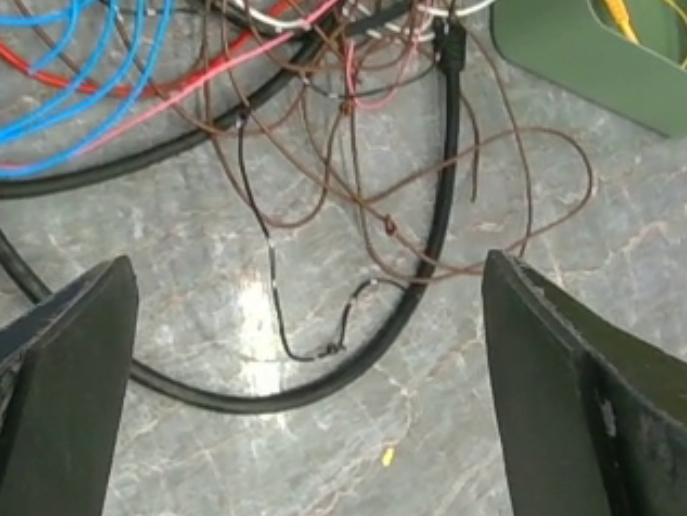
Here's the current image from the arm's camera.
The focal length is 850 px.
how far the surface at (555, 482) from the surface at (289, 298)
22.2 cm.
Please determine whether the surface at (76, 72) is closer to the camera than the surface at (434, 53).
Yes.
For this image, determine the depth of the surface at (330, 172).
34.2 cm.
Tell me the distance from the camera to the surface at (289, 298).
32.6 cm.
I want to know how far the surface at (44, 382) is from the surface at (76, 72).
19.3 cm.
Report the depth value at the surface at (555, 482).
11.0 cm.
